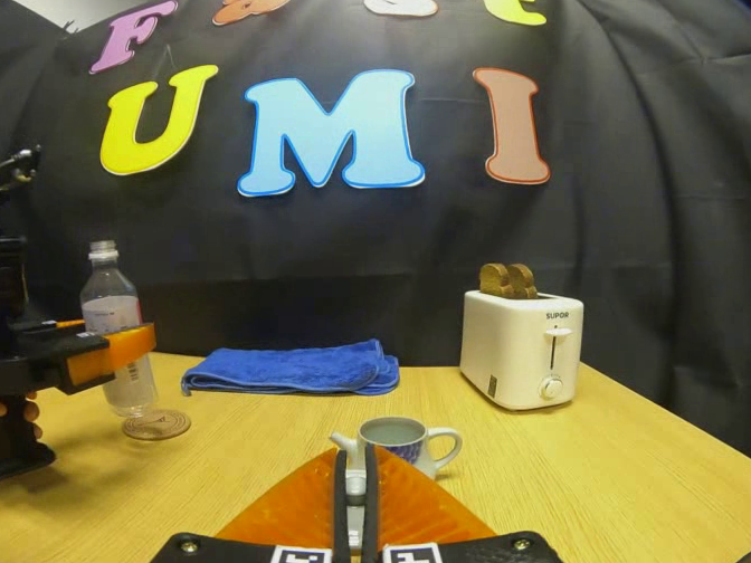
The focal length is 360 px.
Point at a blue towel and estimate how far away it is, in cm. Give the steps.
Location: (294, 370)
Endpoints: (193, 367), (398, 367)
Apparent size = 398 − 193 = 205 px
True size ≈ 35.1 cm
Distance = focal length × true size / apparent size = 360 × 35.1 / 205 = 61.6 cm
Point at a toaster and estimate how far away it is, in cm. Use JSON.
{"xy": [524, 345], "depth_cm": 41.0}
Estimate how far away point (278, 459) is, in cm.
33.6
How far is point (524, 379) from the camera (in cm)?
41.2
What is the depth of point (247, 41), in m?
0.616
